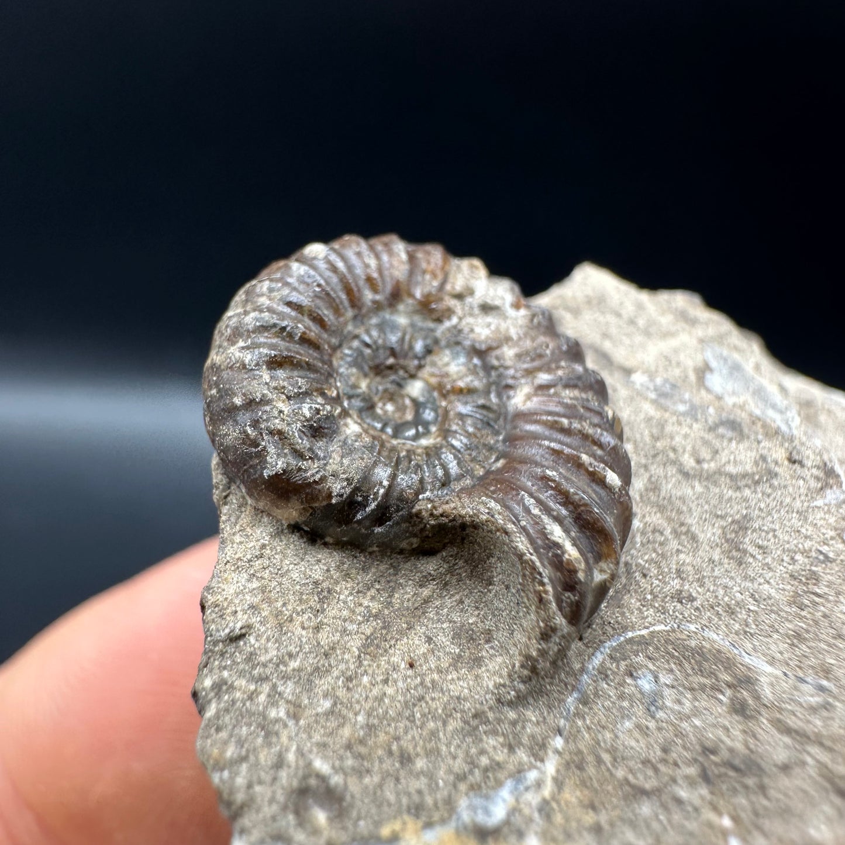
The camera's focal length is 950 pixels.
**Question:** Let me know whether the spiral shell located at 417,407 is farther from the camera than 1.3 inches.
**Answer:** yep

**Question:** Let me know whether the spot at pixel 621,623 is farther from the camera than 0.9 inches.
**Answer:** yep

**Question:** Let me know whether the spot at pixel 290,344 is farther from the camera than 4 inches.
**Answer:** nope

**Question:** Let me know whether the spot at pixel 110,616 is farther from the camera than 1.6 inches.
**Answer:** yep

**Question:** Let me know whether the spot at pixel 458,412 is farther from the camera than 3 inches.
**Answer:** nope

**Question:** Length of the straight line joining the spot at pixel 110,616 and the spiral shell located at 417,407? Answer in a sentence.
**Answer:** Between the spot at pixel 110,616 and the spiral shell located at 417,407, the distance is 29 millimetres.

